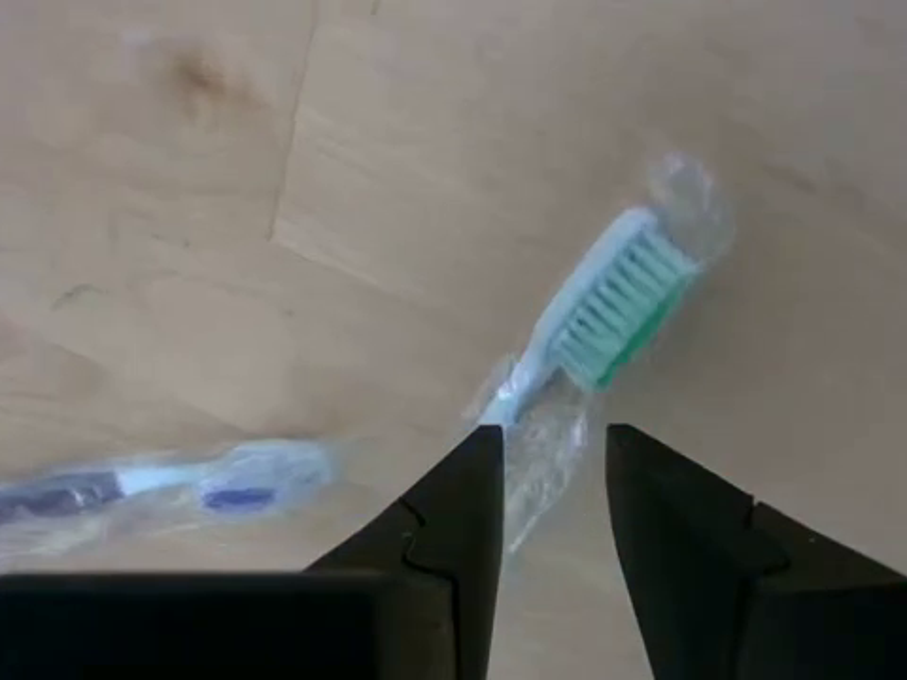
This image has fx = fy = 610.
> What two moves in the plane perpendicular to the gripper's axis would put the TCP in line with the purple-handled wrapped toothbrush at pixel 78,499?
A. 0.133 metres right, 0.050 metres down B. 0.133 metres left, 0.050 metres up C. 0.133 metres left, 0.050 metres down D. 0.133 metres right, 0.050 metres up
C
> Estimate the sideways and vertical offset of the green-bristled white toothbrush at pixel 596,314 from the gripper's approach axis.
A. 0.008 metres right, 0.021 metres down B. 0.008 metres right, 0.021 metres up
B
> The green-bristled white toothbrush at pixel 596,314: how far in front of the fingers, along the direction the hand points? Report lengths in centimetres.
1.3 centimetres
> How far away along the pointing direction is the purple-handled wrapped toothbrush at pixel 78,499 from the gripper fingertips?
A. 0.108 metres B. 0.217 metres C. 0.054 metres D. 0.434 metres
C
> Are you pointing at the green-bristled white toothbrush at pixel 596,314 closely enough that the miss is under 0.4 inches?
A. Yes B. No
B
